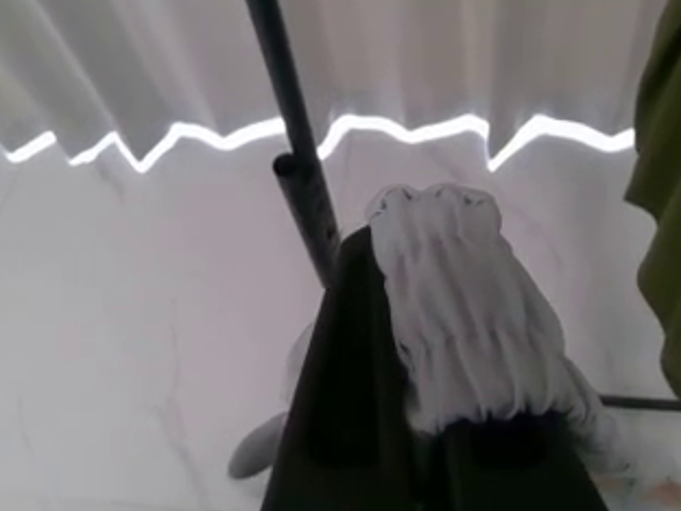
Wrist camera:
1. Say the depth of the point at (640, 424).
About 1.16 m
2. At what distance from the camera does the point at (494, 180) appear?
About 1.46 m
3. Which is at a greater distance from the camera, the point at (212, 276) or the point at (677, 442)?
The point at (212, 276)
